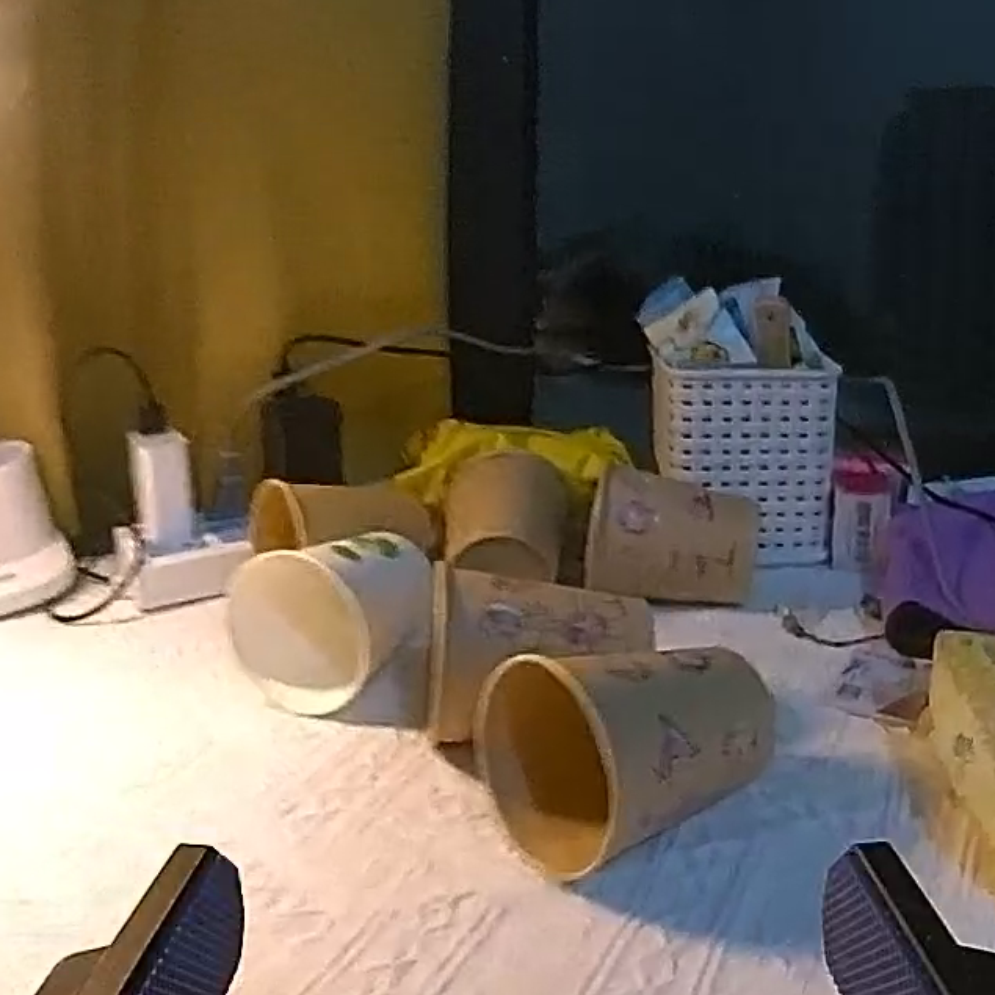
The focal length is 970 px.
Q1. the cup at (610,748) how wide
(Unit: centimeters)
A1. 5.9 centimeters.

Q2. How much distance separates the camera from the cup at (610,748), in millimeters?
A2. 272 millimeters.

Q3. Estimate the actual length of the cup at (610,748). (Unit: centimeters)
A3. 9.8 centimeters.

